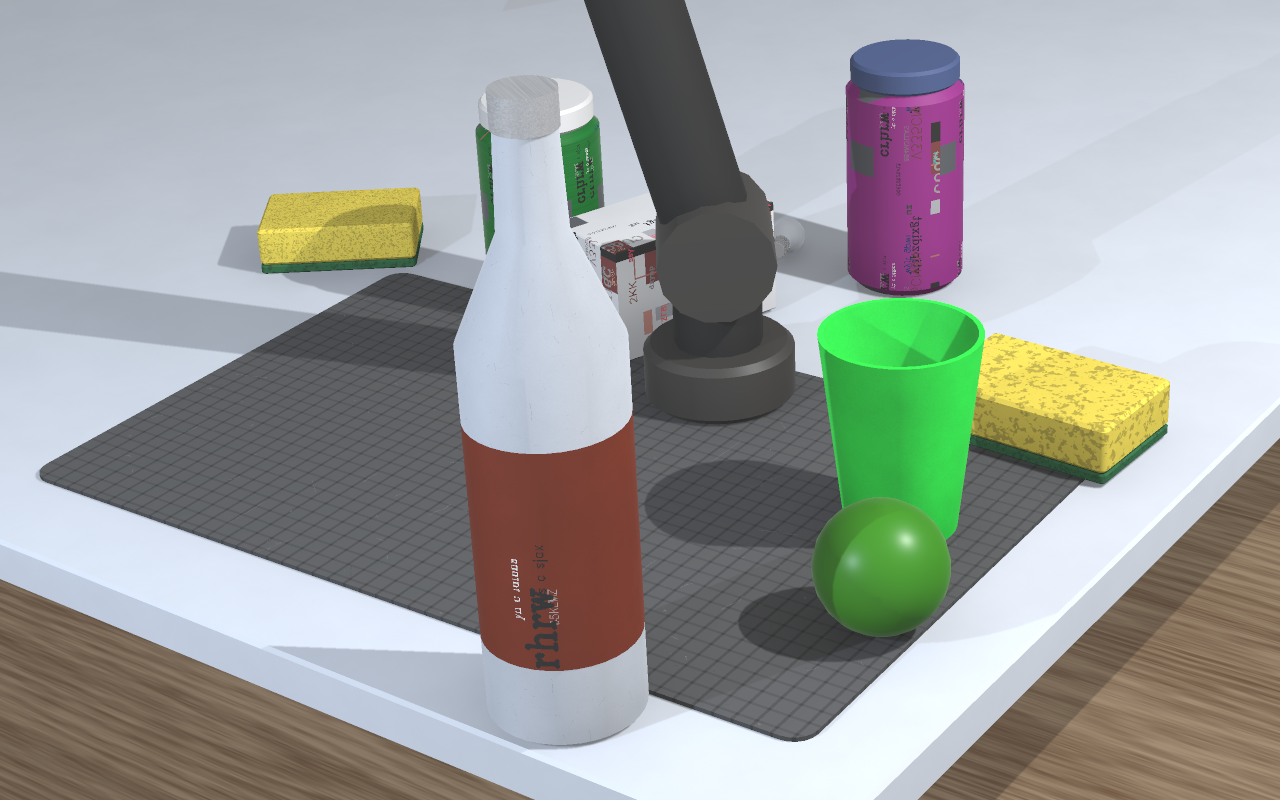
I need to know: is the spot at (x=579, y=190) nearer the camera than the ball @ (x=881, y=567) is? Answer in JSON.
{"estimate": false}
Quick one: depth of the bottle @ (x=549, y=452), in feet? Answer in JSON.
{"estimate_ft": 3.3}
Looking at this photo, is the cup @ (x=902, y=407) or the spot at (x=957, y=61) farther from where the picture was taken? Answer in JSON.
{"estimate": "spot at (x=957, y=61)"}
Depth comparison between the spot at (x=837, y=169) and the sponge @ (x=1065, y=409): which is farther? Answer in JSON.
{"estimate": "spot at (x=837, y=169)"}
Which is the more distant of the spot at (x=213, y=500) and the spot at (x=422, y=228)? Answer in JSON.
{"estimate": "spot at (x=422, y=228)"}
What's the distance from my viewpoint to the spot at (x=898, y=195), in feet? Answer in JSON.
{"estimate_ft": 4.8}
